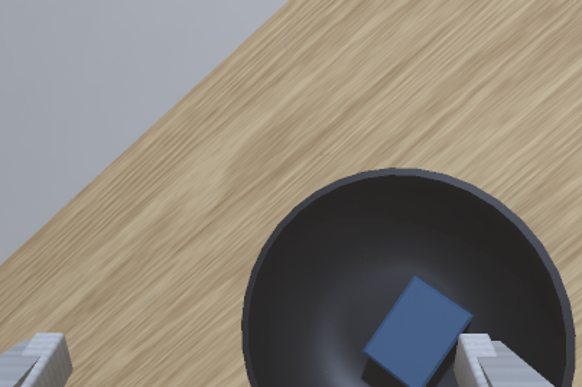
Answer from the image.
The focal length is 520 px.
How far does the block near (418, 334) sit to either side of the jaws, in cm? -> Just about 5 cm to the right.
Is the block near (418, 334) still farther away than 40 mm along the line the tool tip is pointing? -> Yes.
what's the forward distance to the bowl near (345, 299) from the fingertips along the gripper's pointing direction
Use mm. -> The bowl near (345, 299): 113 mm.
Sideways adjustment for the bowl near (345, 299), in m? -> 0.03 m to the right or so.
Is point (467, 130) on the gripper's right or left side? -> I'd say right.
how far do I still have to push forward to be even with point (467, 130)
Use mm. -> Roughly 149 mm.
